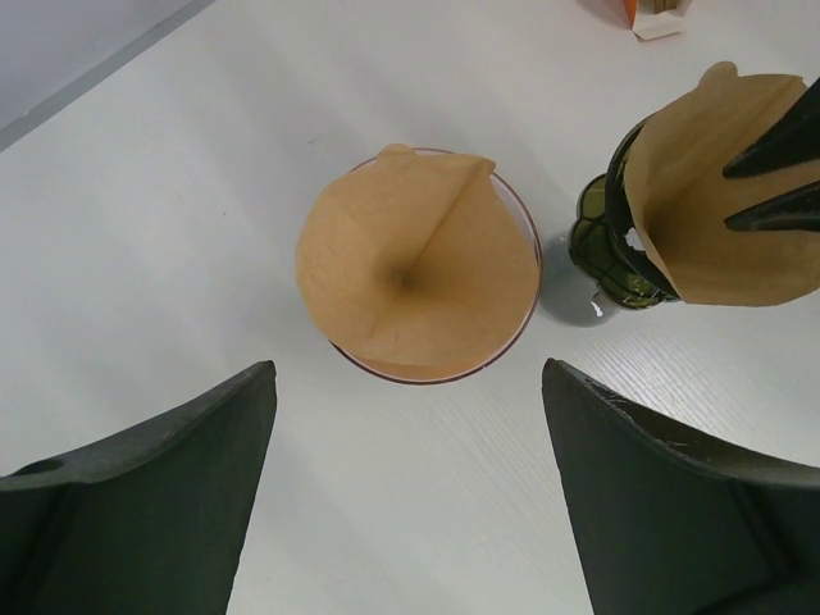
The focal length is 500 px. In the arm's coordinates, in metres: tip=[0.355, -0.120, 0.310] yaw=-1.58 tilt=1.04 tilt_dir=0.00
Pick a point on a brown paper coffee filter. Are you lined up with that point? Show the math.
Brown paper coffee filter: at (679, 192)
Where the gripper would land if lowered straight down: (412, 377)
Error right in the image: about 0.156 m
Error up in the image: about 0.107 m
Image right, in the arm's axes = (cos(yaw), sin(yaw)) = (cos(-1.58), sin(-1.58)) = (-0.009, -1.000)
Image up, in the arm's axes = (-sin(yaw), cos(yaw)) = (1.000, -0.009)
Move = error right * image right + error up * image up = 0.156 * (-0.009, -1.000) + 0.107 * (1.000, -0.009) = (0.106, -0.157) m
New position = tip + move = (0.355, -0.120) + (0.106, -0.157) = (0.461, -0.277) m
Length of the move = sqrt(0.106^2 + (-0.157)^2) = 0.189 m
Lined up (within 0.02 m)? 0.189 >= 0.02, so no
